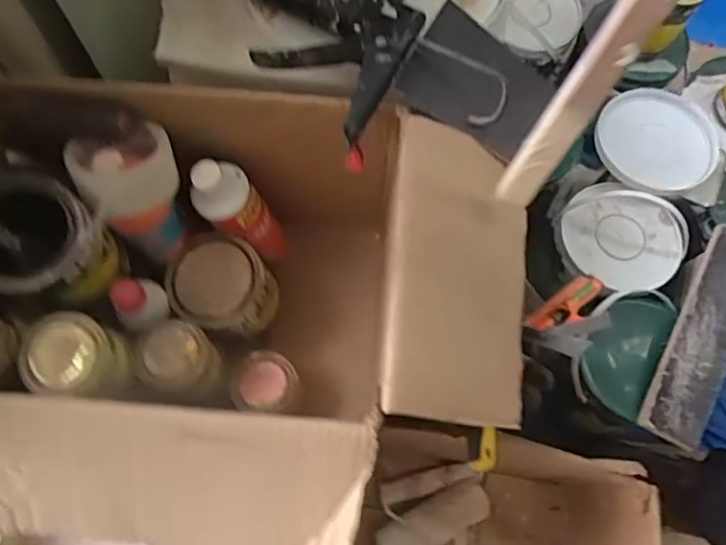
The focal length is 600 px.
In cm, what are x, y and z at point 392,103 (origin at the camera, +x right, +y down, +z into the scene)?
(2.7, -15.5, 55.0)

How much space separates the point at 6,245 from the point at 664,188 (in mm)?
847

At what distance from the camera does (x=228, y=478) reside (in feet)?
1.558

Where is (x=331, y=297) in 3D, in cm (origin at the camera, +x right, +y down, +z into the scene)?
(-4.2, 3.4, 80.8)

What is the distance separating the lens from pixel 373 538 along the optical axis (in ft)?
2.893

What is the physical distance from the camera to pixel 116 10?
36.62 inches

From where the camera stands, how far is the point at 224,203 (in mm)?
611

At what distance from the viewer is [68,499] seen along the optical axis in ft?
1.634

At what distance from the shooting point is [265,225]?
0.693 metres

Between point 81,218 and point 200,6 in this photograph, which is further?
point 200,6

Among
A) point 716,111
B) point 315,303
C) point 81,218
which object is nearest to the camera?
point 81,218

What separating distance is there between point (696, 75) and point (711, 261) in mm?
386

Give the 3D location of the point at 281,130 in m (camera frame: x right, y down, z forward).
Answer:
(-0.080, -0.139, 0.590)

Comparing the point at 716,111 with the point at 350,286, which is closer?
the point at 350,286

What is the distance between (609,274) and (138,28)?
830 mm

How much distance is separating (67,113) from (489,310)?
1.444 ft

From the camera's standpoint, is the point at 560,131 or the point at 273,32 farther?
the point at 273,32

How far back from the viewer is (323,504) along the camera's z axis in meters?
0.482

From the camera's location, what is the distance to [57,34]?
599mm

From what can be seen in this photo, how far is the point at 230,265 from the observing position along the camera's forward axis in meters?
0.652

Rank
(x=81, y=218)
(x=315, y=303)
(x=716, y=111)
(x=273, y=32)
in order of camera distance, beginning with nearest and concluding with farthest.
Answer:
(x=81, y=218), (x=273, y=32), (x=315, y=303), (x=716, y=111)

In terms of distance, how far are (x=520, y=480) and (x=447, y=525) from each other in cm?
15.2

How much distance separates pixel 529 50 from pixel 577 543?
2.592 ft
